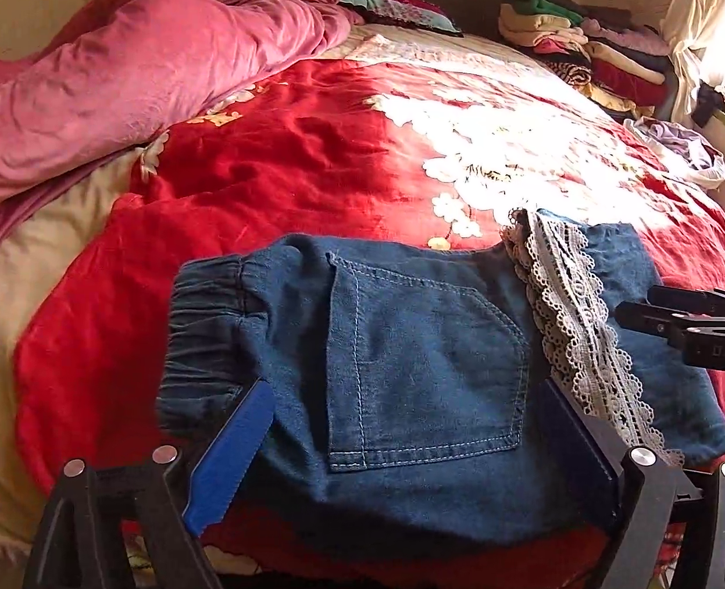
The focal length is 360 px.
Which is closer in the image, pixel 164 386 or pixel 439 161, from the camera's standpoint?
pixel 164 386

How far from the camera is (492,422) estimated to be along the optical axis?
0.157 meters

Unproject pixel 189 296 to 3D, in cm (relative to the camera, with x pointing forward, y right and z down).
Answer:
(14.2, -7.5, 0.1)

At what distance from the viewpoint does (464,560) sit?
13.2 centimetres

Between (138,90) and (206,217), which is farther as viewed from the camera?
(138,90)

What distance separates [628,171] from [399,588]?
0.587 m

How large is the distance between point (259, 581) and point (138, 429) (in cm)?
9.6

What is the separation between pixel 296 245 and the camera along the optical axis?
0.174m

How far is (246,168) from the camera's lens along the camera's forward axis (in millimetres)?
287

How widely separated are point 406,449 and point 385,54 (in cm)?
91.7

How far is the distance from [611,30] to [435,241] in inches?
78.81

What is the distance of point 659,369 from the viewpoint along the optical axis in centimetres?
18.0

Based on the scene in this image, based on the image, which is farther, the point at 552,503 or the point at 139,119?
the point at 139,119

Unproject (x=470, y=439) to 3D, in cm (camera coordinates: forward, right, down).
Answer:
(14.8, 4.8, 6.7)

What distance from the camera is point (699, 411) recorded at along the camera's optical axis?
0.526ft

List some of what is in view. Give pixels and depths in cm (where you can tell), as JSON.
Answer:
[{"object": "red floral blanket", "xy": [285, 161], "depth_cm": 30.1}, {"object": "white lace band", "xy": [577, 324]}, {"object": "pink duvet", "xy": [111, 90]}]

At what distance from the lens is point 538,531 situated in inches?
4.89

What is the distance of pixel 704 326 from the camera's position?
12.6 centimetres
